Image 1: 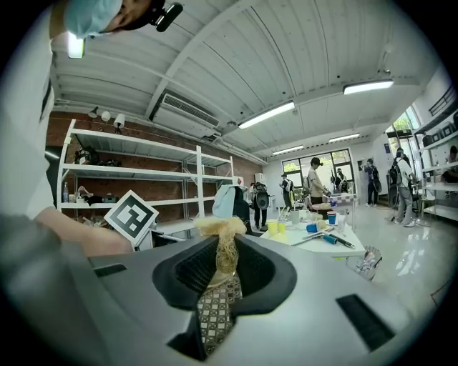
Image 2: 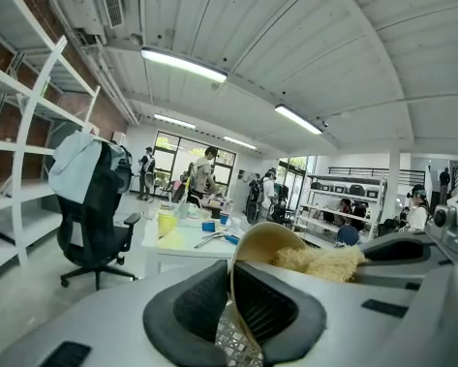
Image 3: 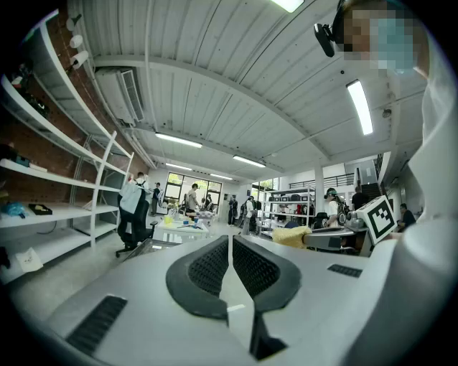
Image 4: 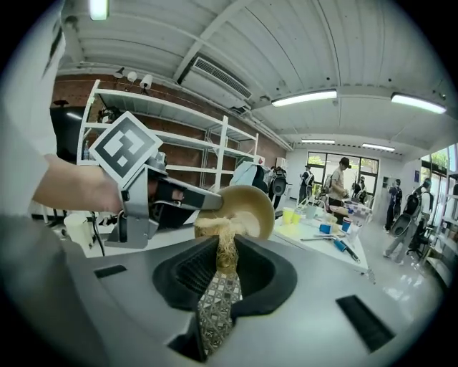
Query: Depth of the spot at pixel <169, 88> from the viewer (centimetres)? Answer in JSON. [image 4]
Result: {"result_cm": 158}
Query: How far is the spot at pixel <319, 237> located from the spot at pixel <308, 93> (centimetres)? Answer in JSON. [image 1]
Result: {"result_cm": 257}
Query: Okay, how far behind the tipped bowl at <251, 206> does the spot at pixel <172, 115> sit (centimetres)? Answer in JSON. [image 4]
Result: {"result_cm": 137}
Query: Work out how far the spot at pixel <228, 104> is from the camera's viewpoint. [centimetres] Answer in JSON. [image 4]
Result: {"result_cm": 220}
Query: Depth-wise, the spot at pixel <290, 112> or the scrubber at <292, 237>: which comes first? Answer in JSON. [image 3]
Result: {"result": "scrubber at <292, 237>"}
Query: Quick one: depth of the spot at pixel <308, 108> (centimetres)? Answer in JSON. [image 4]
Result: {"result_cm": 206}
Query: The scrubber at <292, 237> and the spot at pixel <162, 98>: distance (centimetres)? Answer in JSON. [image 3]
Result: {"result_cm": 277}
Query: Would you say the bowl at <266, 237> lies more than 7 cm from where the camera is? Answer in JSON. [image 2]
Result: {"result": true}
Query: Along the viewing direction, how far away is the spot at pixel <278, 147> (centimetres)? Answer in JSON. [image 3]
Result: {"result_cm": 298}
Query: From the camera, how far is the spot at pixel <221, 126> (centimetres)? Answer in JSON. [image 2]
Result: {"result_cm": 412}
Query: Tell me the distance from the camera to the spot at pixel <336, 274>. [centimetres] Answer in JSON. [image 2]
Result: {"result_cm": 9}
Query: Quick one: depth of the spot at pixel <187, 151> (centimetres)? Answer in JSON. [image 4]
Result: {"result_cm": 211}
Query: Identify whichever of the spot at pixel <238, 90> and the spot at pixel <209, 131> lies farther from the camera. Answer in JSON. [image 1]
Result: {"result": "spot at pixel <209, 131>"}
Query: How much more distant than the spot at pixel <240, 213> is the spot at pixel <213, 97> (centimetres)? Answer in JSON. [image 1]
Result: {"result_cm": 75}
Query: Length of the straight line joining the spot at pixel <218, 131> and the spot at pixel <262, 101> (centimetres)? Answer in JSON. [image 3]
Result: {"result_cm": 142}
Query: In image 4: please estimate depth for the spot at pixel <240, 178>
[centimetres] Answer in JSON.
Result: {"result_cm": 112}
